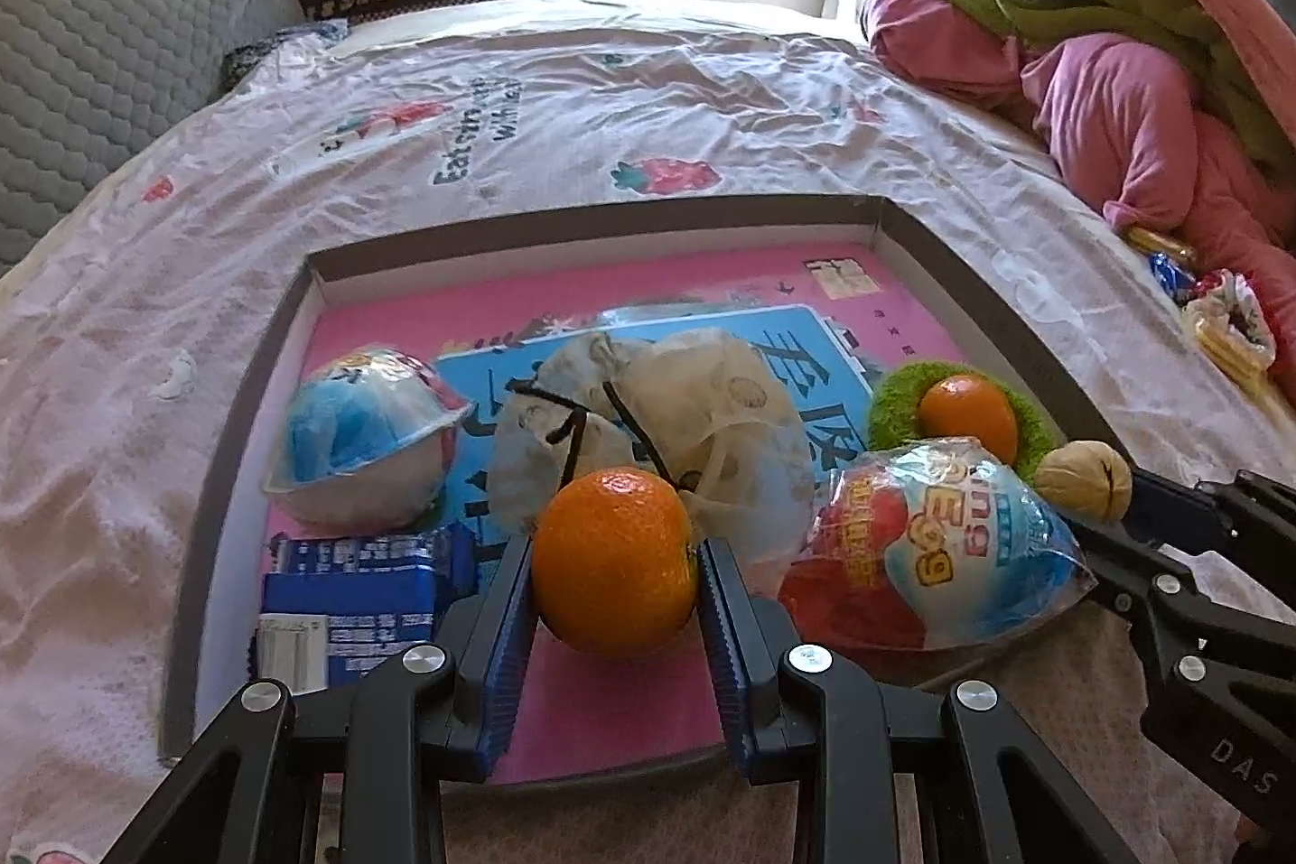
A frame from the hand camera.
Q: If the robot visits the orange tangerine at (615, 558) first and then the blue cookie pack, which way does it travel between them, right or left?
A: left
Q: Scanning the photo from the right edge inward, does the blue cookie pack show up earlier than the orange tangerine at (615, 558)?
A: no
